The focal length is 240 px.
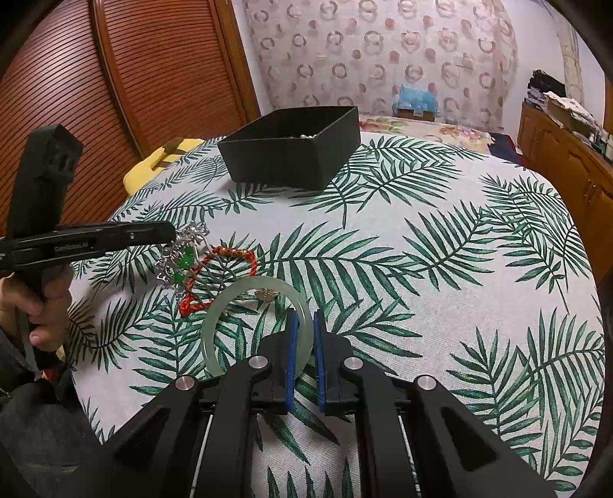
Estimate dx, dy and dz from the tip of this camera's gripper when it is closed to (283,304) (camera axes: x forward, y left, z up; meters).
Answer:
(0.021, 0.015, 0.007)

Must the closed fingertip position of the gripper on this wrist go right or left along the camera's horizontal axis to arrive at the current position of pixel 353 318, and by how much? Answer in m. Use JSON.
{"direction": "right", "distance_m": 0.027}

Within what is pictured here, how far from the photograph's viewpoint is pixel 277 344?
92 mm

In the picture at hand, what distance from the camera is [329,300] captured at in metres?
0.15

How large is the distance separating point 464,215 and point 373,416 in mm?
187

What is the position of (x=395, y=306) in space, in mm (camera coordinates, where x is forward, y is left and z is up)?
(134, -55, -29)

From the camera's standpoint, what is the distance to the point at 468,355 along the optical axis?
0.10 metres

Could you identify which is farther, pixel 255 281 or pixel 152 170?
pixel 152 170

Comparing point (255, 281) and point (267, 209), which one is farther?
point (267, 209)

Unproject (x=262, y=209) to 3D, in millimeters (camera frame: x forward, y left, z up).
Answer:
(225, 42, 48)

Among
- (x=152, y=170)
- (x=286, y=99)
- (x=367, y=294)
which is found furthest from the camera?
(x=286, y=99)

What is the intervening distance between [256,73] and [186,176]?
86.34 inches

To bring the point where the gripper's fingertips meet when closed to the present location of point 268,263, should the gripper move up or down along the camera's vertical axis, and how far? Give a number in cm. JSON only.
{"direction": "up", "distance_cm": 3.2}

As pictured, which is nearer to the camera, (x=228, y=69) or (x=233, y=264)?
(x=233, y=264)

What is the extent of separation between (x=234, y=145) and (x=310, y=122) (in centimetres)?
12.5

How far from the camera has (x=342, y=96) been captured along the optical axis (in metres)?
1.73

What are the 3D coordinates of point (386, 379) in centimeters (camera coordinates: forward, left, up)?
(6.9, -2.8, -4.1)

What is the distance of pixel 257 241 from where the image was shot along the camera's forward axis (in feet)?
0.64

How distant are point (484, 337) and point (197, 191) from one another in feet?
1.13

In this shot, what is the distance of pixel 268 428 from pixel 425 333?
0.332 feet

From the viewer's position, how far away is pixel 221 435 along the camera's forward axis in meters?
0.05

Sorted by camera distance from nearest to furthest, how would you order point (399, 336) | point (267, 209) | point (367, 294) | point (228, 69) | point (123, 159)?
point (399, 336)
point (367, 294)
point (267, 209)
point (123, 159)
point (228, 69)

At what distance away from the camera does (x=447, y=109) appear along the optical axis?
1.40m

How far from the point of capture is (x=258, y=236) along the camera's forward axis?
0.652 feet

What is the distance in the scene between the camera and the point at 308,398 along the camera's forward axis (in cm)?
10.8

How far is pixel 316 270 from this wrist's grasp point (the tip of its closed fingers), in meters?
0.04

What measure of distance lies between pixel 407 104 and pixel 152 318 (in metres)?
2.09
